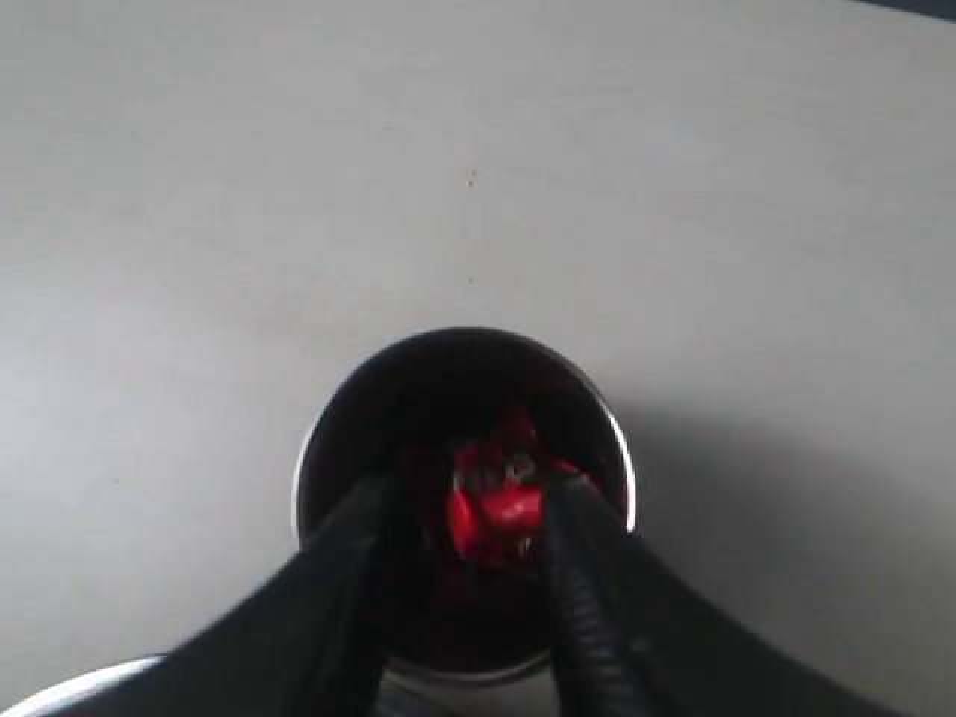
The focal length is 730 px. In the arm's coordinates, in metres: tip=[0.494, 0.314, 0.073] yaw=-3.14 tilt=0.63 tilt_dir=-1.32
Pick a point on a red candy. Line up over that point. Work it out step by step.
Red candy: pixel (501, 510)
Going straight down, the gripper lands at: (502, 521)
Gap right in the picture: about -0.001 m
Gap up in the picture: about 0.002 m
Picture right, in the arm's axes = (cos(yaw), sin(yaw)) = (cos(-3.14), sin(-3.14)) = (-1.000, -0.002)
Picture up, in the arm's axes = (-sin(yaw), cos(yaw)) = (0.002, -1.000)
Move = gap right * picture right + gap up * picture up = -0.001 * (-1.000, -0.002) + 0.002 * (0.002, -1.000) = (0.001, -0.002) m
Target = tip + move = (0.494, 0.314) + (0.001, -0.002) = (0.495, 0.312) m
Length of the move = sqrt(0.001^2 + (-0.002)^2) = 0.002 m
Lined up to begin with (within 0.02 m)? 0.002 < 0.02, so yes
